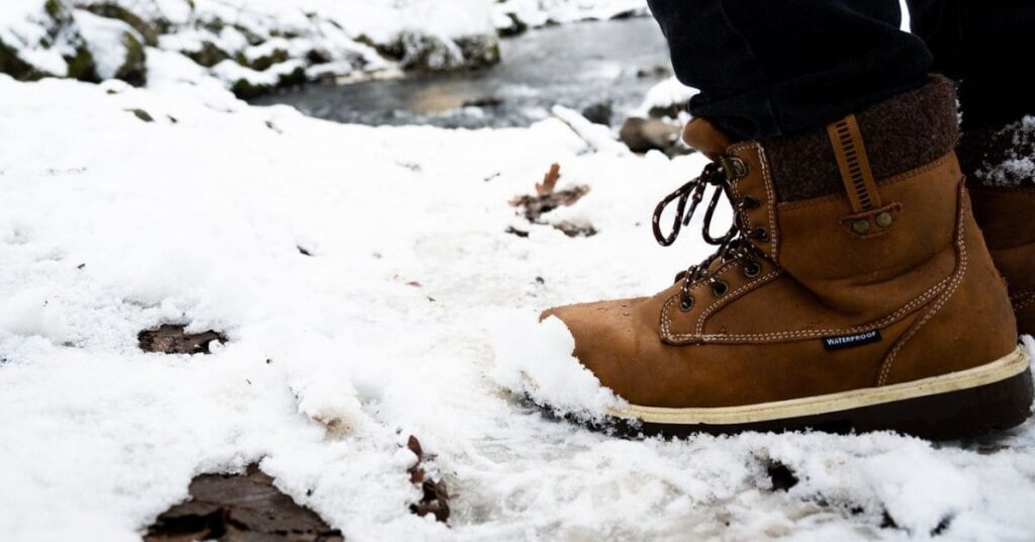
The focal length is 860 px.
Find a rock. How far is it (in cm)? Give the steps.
Position in the image: (440, 52)
Endpoints: (356, 39), (499, 53)
Size in pixels = √((499 - 356)² + (53 - 39)²) = 144 px
Actual size ≈ 42.0 cm
Distance = focal length × actual size / size in pixels = 860 × 42.0 / 144 = 250.8 cm
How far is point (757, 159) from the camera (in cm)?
26.1
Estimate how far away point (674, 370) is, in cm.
27.5
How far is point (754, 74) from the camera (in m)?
0.252
